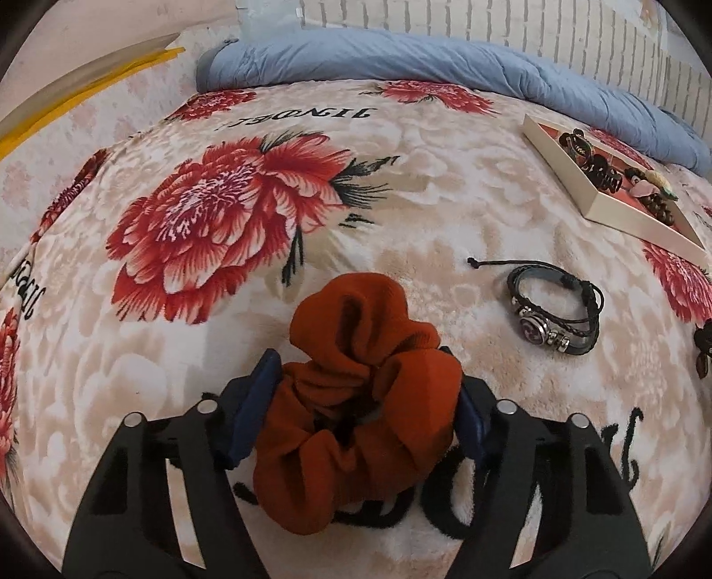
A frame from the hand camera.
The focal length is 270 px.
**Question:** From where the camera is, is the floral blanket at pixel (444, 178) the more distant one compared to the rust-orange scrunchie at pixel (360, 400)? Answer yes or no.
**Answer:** Yes.

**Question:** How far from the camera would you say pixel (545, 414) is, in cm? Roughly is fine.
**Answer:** 10

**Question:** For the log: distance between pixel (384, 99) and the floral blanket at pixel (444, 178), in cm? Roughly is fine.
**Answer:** 31

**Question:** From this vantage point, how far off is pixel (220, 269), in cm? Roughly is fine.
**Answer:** 17

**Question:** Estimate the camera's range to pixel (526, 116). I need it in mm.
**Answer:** 306

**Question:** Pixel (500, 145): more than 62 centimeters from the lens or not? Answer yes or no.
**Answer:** No.

